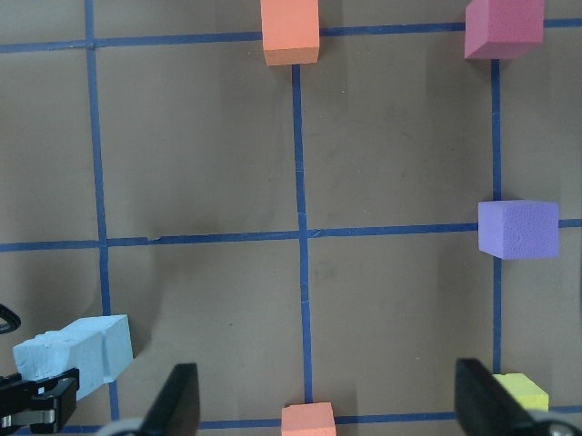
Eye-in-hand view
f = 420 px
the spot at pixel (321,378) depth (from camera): 527 mm
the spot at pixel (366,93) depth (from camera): 500 mm
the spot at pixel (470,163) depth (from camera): 506 mm
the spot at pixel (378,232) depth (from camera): 514 mm
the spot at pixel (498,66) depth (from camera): 497 mm
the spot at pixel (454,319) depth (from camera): 521 mm
